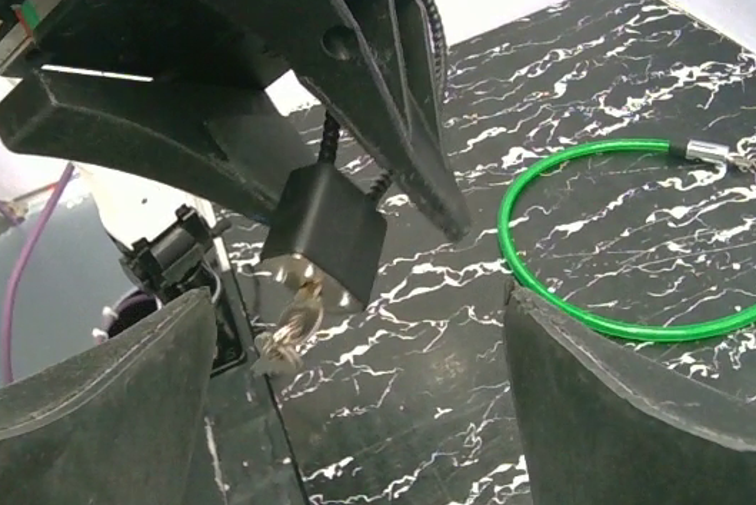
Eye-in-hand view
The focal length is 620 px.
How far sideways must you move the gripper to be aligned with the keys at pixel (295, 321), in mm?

Left by 11 mm.

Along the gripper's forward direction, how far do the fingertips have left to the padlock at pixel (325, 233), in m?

About 0.021 m.

